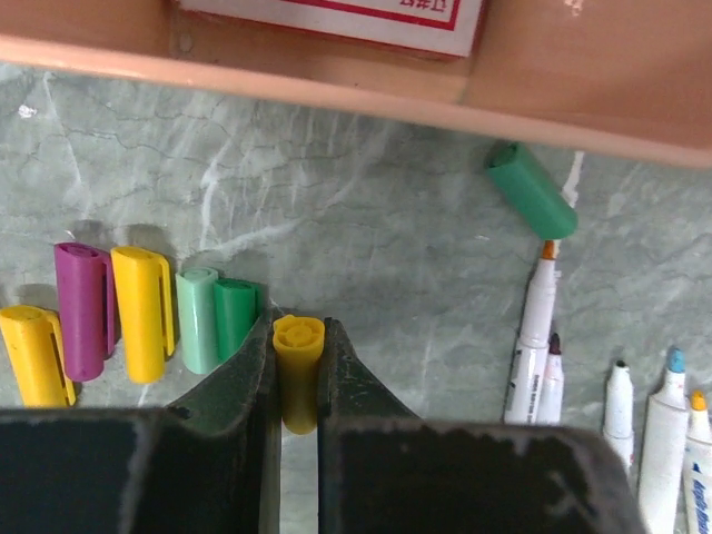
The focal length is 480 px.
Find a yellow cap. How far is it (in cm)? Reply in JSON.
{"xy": [298, 362], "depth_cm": 11.1}
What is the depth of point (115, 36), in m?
0.083
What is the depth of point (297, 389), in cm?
11.5
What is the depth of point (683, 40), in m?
0.060
